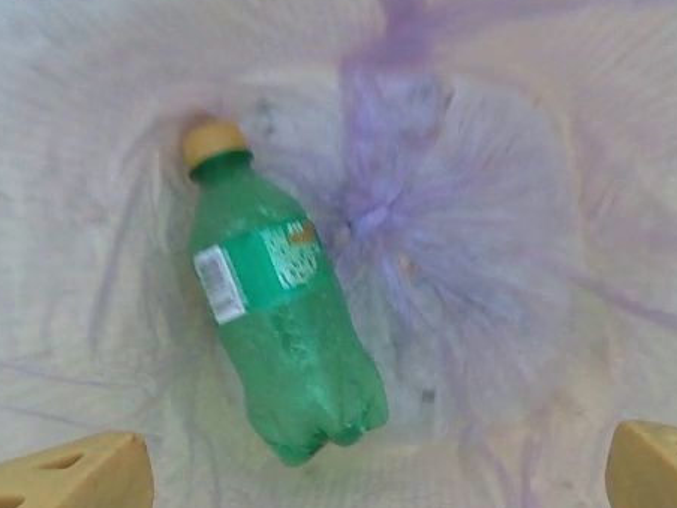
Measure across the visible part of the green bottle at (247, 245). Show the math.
Real span ~ 16.1 cm
Edges: (195, 125), (334, 443)
Apparent span = sqrt((334 - 195)**2 + (443 - 125)**2) = 347 px
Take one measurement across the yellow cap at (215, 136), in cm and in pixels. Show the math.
Real span ~ 2.8 cm
Edges: (182, 149), (238, 128)
Apparent span = sqrt((238 - 182)**2 + (149 - 128)**2) = 60 px
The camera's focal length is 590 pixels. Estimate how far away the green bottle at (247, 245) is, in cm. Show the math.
Depth = focal length * real span / apparent span = 590 * 16.1 / 347 = 27.4 cm
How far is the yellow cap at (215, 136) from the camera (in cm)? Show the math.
Depth = focal length * real span / apparent span = 590 * 2.8 / 60 = 27.5 cm
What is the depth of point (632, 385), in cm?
25.6
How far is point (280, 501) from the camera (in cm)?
25.8
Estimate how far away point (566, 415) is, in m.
0.277
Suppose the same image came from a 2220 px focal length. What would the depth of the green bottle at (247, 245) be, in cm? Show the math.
Depth = focal length * real span / apparent span = 2220 * 16.1 / 347 = 103.0 cm
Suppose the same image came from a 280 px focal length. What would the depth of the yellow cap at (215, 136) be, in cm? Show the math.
Depth = focal length * real span / apparent span = 280 * 2.8 / 60 = 13.1 cm
